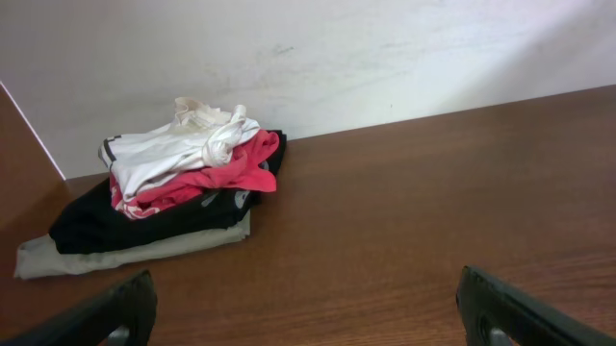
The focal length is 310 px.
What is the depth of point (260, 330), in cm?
27.6
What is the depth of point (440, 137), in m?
0.53
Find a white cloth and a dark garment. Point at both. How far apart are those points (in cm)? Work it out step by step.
White cloth: at (191, 144), depth ≈ 39.1 cm
Dark garment: at (92, 229), depth ≈ 38.5 cm
Difference in the image plane ≈ 16.1 cm
Depth difference = 39.1 − 38.5 = 0.6 cm
Distance = √(difference in the image plane² + depth difference²) = √(16.1² + 0.6²) = 16.1 cm
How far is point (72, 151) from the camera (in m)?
0.65
